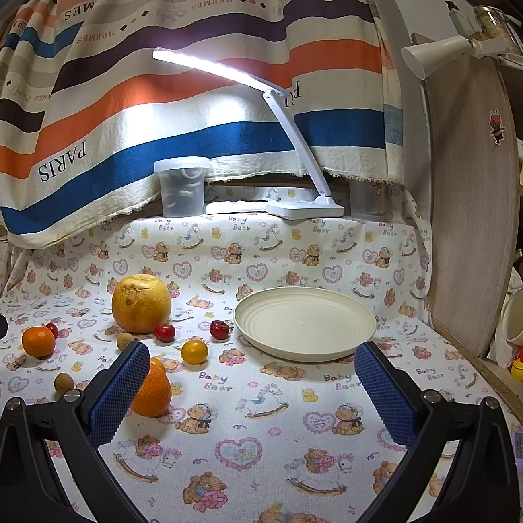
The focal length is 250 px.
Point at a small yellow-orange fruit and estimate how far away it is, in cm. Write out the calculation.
Location: (194, 351)
Endpoints: (194, 338), (194, 364)
Size in pixels = 364 - 338 = 26 px
Physical size ≈ 2.8 cm
Distance = focal length * physical size / size in pixels = 250 * 2.8 / 26 = 26.9 cm
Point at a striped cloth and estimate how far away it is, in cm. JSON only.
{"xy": [156, 133], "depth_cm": 39.5}
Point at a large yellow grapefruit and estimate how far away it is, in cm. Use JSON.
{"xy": [141, 303], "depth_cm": 29.0}
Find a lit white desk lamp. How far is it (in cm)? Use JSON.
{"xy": [303, 207], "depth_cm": 37.9}
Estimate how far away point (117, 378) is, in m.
0.074
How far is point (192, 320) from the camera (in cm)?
35.7
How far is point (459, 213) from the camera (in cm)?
28.5
